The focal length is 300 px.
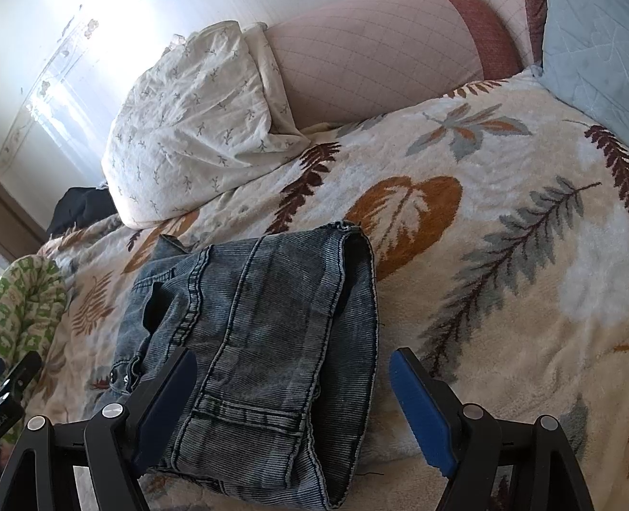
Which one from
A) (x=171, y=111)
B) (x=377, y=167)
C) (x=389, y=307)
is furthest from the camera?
(x=171, y=111)

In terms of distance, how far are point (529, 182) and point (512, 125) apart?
0.122m

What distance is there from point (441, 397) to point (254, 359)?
0.126m

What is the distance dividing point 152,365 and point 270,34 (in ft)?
1.789

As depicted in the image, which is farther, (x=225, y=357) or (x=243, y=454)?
(x=225, y=357)

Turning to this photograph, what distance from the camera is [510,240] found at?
19.5cm

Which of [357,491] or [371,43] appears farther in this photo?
[371,43]

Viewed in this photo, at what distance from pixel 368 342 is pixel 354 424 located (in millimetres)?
49

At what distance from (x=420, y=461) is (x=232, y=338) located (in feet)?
0.459

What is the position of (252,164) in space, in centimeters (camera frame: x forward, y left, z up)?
(41.2, 8.9, 13.5)

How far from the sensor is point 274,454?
0.411 feet

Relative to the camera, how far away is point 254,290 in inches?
7.56

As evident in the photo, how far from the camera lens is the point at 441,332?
17.9 centimetres

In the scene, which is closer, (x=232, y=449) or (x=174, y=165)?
(x=232, y=449)

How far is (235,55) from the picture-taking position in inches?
15.51

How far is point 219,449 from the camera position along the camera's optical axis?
127 mm

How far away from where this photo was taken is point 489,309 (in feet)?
0.565

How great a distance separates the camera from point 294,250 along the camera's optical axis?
0.668 feet

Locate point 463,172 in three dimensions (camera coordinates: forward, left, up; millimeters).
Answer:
(262, -151, 84)

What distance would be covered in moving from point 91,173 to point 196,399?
1091mm

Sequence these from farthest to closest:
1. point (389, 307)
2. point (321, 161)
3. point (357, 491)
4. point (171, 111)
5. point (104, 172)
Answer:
1. point (104, 172)
2. point (171, 111)
3. point (321, 161)
4. point (389, 307)
5. point (357, 491)

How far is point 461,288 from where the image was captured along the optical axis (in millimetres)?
192

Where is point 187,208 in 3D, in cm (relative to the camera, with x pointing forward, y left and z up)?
(44.9, 20.8, 7.9)
